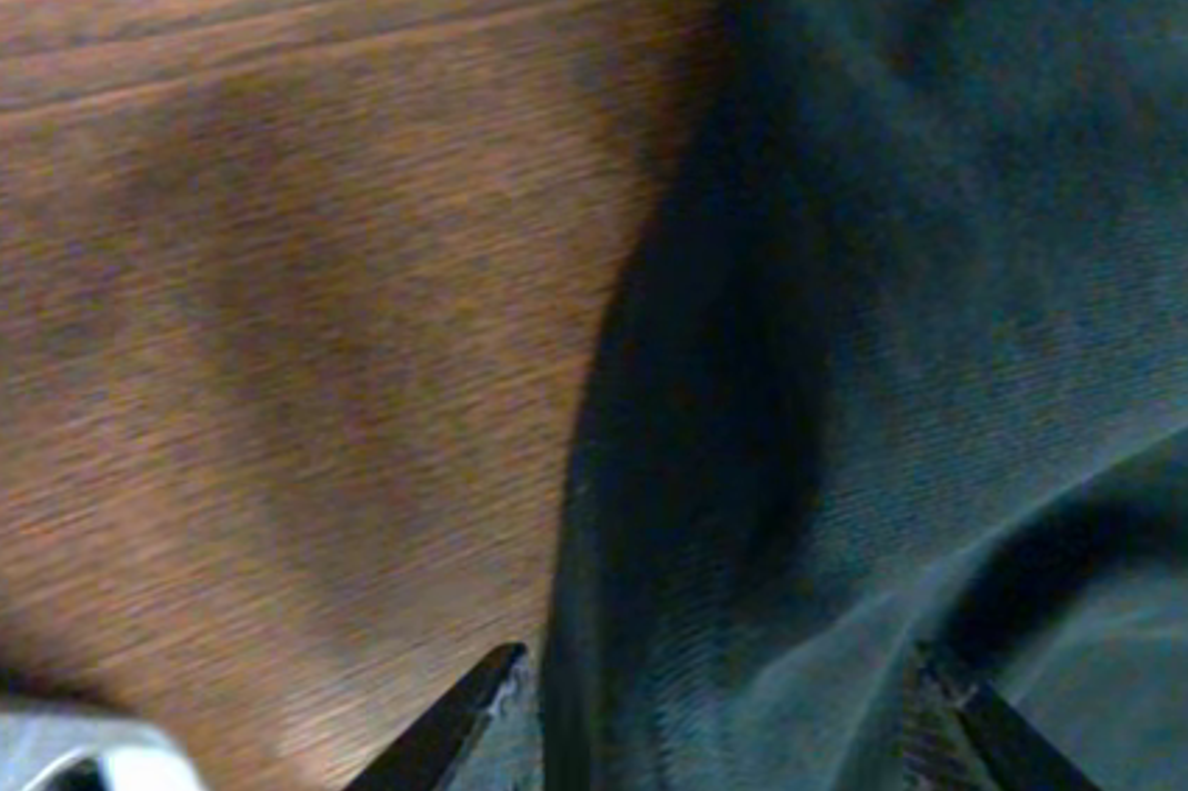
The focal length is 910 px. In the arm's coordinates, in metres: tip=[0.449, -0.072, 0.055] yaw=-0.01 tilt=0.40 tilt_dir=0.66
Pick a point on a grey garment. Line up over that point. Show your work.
Grey garment: at (1105, 384)
Going straight down, the gripper lands at: (608, 500)
Error right in the image ≈ 0.079 m
Error up in the image ≈ 0.020 m
Image right, in the arm's axes = (cos(yaw), sin(yaw)) = (cos(-0.01), sin(-0.01)) = (1.000, -0.010)
Image up, in the arm's axes = (-sin(yaw), cos(yaw)) = (0.010, 1.000)
Move = error right × image right + error up × image up = 0.079 × (1.000, -0.010) + 0.020 × (0.010, 1.000) = (0.079, 0.019) m
Goal = tip + move = (0.449, -0.072) + (0.079, 0.019) = (0.528, -0.053) m
Distance to move = √(0.079² + 0.019²) = 0.081 m
Lined up already (within 0.02 m)? 0.081 ≥ 0.02, so no
